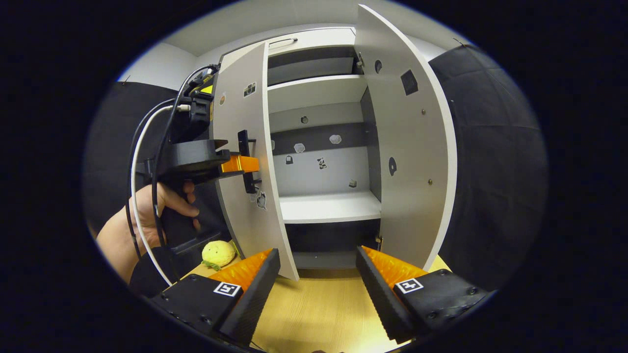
From this vantage point, how far off is the white shelf near [328, 206]? A rough figure will do. Write numbers in words.
=> fifty-two centimetres
the door near [248, 186] vs the spot at [292, 112], which is further away
=> the spot at [292, 112]
What's the distance to the spot at [305, 215] from the camera position? A rough figure will do. Write numbers in words.
=> forty-seven centimetres
Locate a yellow plush toy with one point.
=> [218, 253]
Depth of the spot at [412, 220] from the viewer? A rough figure will do. Write numbers in words.
=> twenty-one centimetres
